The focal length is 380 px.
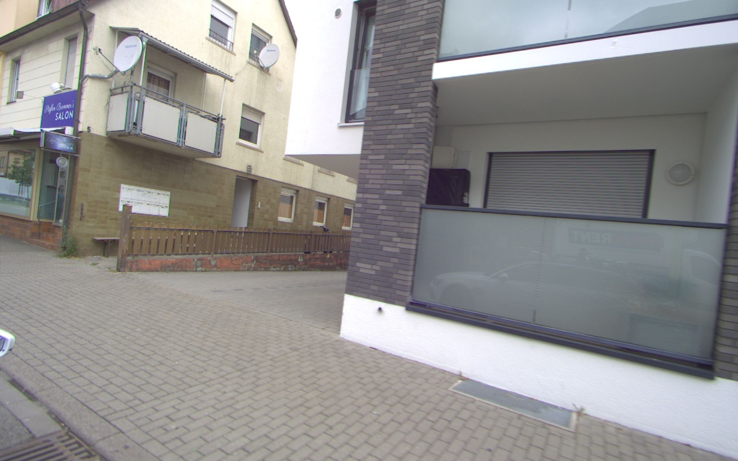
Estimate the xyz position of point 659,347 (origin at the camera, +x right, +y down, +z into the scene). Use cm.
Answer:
(261, 93, 343)

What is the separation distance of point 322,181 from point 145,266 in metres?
9.62

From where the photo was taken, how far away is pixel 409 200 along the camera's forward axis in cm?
464

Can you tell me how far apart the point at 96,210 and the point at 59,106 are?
9.49 ft

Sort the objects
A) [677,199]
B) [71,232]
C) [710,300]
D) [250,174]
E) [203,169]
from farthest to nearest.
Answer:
[250,174], [203,169], [71,232], [677,199], [710,300]

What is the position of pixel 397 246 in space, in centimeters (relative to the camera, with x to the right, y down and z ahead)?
(33, 7, 470)

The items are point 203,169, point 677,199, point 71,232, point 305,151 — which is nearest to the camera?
point 677,199

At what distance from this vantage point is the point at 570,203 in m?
5.48

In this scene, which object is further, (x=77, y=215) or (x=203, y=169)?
(x=203, y=169)

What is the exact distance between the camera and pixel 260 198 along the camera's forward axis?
14039 mm

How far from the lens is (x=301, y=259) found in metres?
13.1

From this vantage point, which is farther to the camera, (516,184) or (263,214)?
(263,214)

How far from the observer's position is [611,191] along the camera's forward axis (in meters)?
5.21

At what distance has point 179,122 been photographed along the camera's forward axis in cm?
997

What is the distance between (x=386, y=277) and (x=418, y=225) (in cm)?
75

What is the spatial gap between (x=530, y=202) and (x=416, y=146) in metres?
2.24

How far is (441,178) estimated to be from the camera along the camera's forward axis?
5.89 meters

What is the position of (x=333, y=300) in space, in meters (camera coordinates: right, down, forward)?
(-0.76, 1.15, 7.65)

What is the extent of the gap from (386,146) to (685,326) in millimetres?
3530

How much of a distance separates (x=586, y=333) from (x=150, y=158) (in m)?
11.2

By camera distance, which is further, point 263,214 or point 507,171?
point 263,214

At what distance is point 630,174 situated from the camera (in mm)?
5128

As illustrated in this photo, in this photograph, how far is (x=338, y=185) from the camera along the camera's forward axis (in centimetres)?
1820
